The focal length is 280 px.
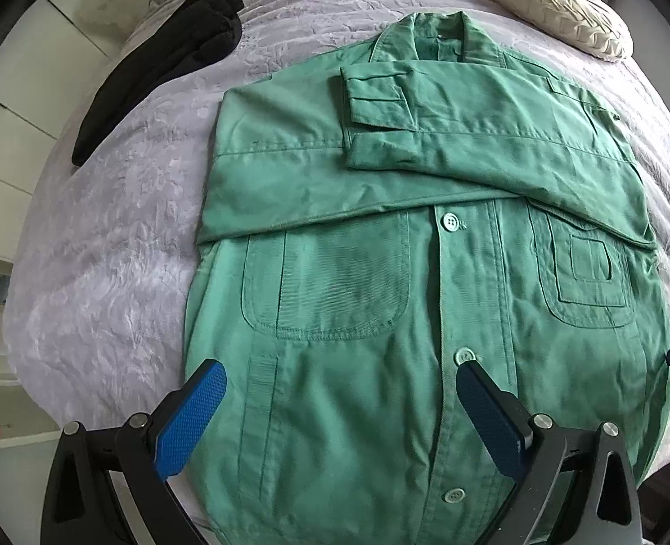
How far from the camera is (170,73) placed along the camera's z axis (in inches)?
13.61

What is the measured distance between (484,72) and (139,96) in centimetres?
56.7

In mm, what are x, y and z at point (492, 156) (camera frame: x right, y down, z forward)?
(142, -106, 207)

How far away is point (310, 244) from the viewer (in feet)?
0.770

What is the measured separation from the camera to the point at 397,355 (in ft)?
0.608

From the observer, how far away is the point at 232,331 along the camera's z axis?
21.8cm

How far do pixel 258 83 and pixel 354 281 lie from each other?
11.59 inches

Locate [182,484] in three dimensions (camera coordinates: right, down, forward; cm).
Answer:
(-16.4, 22.4, 19.8)

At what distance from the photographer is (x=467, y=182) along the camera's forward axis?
21.7 cm

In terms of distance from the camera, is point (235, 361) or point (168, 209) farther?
point (168, 209)

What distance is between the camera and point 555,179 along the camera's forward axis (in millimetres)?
190

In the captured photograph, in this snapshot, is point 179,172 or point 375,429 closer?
point 375,429

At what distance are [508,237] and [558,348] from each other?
0.102 metres

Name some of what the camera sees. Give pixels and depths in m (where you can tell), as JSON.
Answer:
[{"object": "green button-front jacket", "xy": [383, 252], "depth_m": 0.217}, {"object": "black garment", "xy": [157, 64]}, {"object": "grey-lilac plush cover", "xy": [112, 252], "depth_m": 0.301}, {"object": "cream pillow", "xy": [558, 14]}]

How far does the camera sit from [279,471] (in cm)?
18.0

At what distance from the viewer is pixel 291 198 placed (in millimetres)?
243

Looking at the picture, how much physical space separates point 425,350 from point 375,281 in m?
0.065

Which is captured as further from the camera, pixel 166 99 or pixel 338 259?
pixel 166 99
